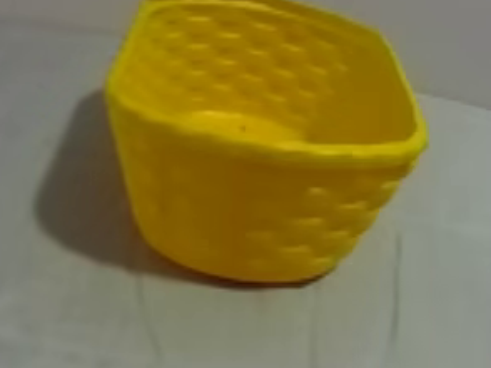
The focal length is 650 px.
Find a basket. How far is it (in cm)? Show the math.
Location: (278, 183)
Opposite edges: (105, 94), (398, 182)
Size in the image = sqrt((398 - 105)^2 + (182 - 94)^2) = 306 px
Actual size ≈ 17.0 cm
Depth = focal length * actual size / size in the image = 650 * 17.0 / 306 = 36.1 cm
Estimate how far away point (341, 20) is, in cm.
49.7
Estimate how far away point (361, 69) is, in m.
0.50
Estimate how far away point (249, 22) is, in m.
0.50
